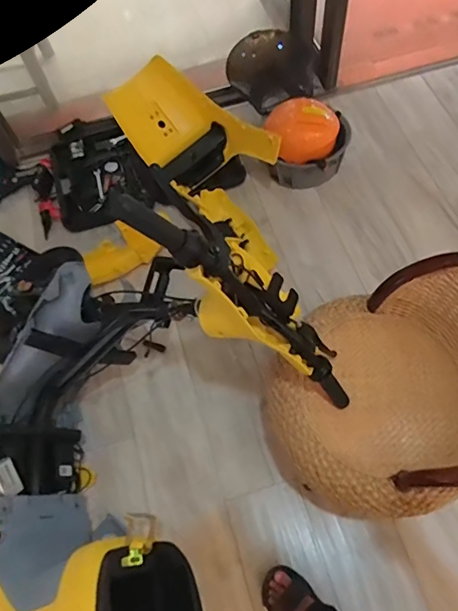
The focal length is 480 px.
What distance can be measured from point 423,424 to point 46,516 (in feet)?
2.873

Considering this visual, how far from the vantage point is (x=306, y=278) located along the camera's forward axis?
1562 mm

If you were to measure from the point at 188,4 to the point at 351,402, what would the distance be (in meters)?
1.734

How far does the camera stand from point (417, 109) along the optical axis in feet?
6.044

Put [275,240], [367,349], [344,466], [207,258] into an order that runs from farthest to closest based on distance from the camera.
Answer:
[275,240] > [367,349] > [344,466] > [207,258]

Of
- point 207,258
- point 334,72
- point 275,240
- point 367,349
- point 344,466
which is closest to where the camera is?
point 207,258

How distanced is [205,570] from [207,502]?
0.179 meters

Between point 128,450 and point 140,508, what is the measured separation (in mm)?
160

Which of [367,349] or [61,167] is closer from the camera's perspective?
[367,349]

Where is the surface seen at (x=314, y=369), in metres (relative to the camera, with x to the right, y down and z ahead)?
(0.168, 0.127, 0.955)

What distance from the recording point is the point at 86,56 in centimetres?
191.7

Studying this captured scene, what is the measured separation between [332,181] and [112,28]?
1.085 m

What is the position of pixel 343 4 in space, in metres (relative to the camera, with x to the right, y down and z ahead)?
(0.381, -1.005, 1.615)

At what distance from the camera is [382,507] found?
0.976m

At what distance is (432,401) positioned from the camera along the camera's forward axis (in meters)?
1.066

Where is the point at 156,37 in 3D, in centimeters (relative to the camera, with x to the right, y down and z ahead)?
(-29.6, -110.4, 198.9)

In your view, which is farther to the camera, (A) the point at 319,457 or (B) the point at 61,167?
(B) the point at 61,167

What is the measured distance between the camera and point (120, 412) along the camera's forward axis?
1.407 metres

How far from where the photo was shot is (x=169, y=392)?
1.426 m

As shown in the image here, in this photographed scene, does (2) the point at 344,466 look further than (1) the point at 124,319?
No

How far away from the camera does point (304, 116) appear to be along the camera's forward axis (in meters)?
1.561

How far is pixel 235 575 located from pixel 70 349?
0.679 meters

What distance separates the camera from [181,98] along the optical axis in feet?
5.424
